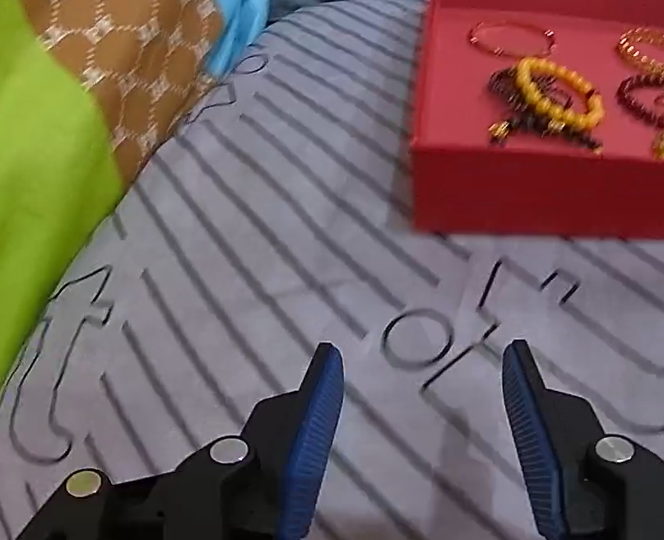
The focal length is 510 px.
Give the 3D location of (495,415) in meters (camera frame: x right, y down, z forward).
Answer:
(0.054, 0.051, 0.163)

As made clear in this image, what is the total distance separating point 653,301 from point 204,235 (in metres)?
0.20

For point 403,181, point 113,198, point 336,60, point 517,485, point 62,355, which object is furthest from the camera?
point 336,60

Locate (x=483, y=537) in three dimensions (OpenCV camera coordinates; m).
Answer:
(0.044, 0.086, 0.139)

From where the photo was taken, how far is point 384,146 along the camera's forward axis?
25.8 cm

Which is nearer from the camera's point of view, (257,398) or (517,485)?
(517,485)

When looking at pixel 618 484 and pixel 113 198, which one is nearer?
pixel 618 484

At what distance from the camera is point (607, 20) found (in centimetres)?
32.0

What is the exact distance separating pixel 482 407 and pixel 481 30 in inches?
10.92

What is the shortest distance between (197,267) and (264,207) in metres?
0.04

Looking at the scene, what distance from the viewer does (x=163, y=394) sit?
184 mm

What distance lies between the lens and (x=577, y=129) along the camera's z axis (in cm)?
23.4

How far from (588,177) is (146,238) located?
198 mm

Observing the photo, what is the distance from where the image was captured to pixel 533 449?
0.09 m

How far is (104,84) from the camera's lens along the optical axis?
0.24 metres

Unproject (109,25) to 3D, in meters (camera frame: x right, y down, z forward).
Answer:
(-0.131, -0.130, 0.240)

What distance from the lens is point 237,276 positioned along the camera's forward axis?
0.21 metres

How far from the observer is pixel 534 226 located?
20.1 cm

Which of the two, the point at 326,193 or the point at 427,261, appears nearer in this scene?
the point at 427,261

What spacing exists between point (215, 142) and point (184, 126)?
39 millimetres

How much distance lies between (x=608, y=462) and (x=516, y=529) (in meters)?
0.09

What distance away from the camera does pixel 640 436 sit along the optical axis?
0.14 meters

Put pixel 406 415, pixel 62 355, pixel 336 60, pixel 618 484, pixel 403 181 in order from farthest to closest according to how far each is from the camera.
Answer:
pixel 336 60
pixel 403 181
pixel 62 355
pixel 406 415
pixel 618 484
